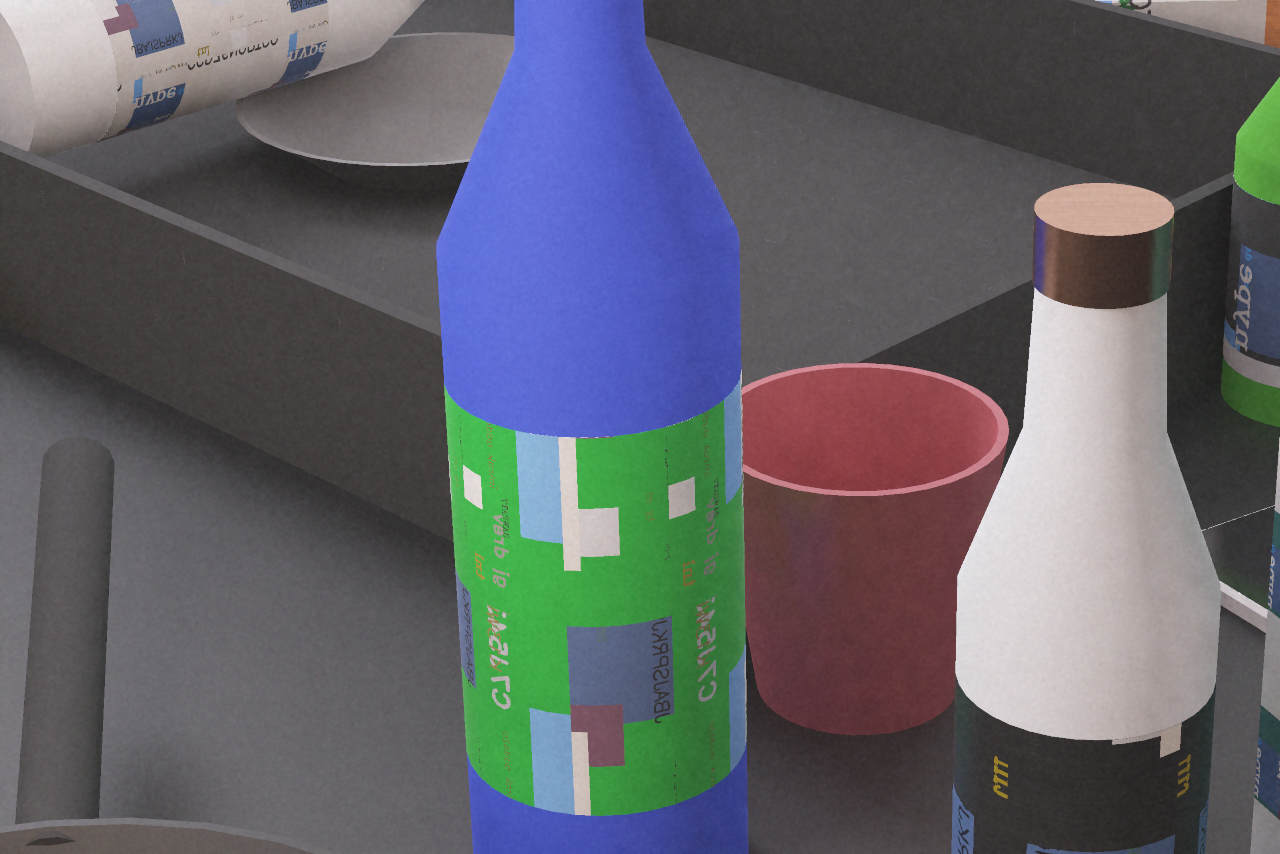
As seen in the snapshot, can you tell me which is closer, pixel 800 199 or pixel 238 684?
pixel 238 684

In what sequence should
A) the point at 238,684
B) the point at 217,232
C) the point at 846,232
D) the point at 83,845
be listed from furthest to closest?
the point at 846,232 → the point at 217,232 → the point at 238,684 → the point at 83,845

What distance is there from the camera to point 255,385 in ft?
3.566

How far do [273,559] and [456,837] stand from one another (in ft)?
0.589

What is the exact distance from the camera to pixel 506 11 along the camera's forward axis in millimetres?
1510

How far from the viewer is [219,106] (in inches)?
55.20

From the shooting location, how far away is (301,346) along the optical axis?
1.058 metres

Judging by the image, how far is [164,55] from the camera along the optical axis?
1.267m

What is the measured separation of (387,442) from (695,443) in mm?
283

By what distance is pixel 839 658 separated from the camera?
902mm

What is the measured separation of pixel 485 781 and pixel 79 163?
59.1cm

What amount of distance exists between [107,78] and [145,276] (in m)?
0.165

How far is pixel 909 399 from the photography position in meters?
0.942

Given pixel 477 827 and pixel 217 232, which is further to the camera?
pixel 217 232

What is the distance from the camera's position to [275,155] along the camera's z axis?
1.346 metres

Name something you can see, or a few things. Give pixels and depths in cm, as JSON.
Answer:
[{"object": "cup", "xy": [861, 555], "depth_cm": 88.0}]

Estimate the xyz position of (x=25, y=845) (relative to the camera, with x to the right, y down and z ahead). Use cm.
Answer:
(-15.8, 10.8, 80.4)

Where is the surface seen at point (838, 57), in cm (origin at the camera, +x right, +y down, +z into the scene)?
(8.8, -16.4, 138.6)
